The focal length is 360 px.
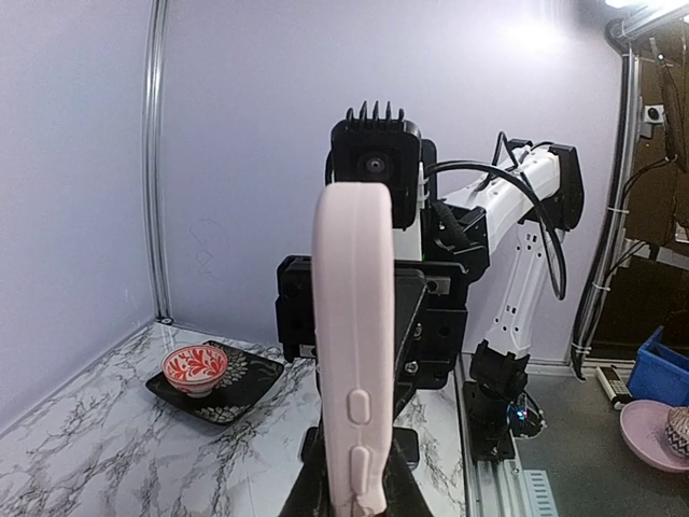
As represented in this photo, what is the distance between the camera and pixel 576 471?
1.388 ft

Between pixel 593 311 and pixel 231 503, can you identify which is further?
pixel 593 311

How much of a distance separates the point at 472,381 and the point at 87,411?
0.703 metres

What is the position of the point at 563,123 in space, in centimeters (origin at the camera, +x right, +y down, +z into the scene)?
(41.0, -27.5, 58.4)

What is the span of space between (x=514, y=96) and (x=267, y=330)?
732mm

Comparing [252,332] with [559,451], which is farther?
[252,332]

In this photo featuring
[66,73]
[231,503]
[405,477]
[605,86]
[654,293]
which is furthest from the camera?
[654,293]

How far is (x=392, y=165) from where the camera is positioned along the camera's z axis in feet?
0.483

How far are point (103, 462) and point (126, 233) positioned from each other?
512 mm

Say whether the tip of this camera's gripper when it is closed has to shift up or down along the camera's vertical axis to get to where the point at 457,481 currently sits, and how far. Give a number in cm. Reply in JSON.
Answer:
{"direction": "down", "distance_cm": 24.5}

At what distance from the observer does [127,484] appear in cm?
36.3

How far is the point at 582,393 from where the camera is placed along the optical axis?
61.0 centimetres

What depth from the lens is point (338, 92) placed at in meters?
0.650

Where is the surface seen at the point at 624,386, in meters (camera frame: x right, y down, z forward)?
(0.584, 0.256, 0.595)

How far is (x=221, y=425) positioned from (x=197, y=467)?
0.251 feet

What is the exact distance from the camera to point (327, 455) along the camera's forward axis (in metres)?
0.061

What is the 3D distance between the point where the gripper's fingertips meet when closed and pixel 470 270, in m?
0.220

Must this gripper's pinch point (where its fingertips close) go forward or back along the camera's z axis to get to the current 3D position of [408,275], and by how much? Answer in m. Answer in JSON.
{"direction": "forward", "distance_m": 0.081}

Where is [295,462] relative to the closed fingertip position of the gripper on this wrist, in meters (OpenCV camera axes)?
(-0.079, 0.222, 0.361)

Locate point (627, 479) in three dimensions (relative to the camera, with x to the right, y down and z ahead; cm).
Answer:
(43.0, 33.3, 38.5)

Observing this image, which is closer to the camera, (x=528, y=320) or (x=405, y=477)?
(x=405, y=477)

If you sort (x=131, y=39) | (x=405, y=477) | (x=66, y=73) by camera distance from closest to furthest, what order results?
(x=405, y=477), (x=66, y=73), (x=131, y=39)

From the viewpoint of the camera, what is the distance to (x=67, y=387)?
51.3cm

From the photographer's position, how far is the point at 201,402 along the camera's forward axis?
1.762 feet

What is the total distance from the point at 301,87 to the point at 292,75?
0.034 m

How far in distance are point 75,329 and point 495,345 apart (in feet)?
2.521

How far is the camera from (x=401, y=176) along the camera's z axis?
15.0 centimetres
